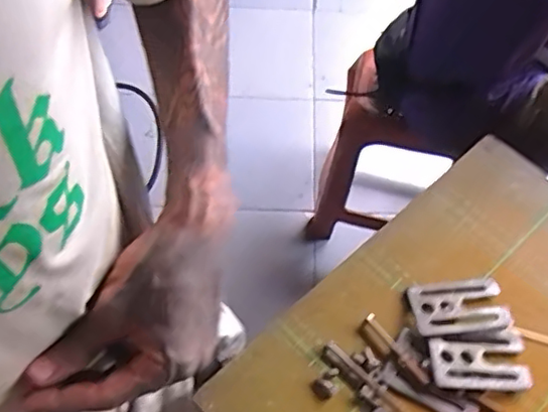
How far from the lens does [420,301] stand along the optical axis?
540 millimetres

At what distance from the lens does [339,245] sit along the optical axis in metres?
1.511

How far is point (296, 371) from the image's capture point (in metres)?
0.513

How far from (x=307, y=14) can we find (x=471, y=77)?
3.308ft

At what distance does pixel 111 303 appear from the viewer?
352mm

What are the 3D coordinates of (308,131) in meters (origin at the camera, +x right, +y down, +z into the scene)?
(0.100, -0.215, 1.764)

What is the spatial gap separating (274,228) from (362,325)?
1102 mm

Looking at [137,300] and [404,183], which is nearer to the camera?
[137,300]

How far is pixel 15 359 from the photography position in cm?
33.7

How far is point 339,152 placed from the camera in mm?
1415

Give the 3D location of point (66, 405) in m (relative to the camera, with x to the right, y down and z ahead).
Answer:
(-0.121, 0.116, 0.356)

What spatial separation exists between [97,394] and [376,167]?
1347 mm

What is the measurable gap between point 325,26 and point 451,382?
5.302 feet

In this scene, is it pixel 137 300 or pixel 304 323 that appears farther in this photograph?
pixel 304 323

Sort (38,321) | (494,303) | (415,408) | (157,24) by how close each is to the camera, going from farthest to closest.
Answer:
(494,303) > (415,408) > (157,24) > (38,321)

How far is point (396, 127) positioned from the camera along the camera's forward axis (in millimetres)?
1254

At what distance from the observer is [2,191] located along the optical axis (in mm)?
245

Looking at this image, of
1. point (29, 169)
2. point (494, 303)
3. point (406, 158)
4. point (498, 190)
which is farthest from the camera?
point (406, 158)

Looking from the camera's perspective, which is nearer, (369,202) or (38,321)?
(38,321)

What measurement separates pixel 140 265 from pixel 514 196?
0.398 metres

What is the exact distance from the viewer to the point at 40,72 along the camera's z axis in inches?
9.15

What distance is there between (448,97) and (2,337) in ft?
3.169

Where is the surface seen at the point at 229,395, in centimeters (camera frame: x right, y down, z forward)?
(-3.7, 15.6, 50.4)
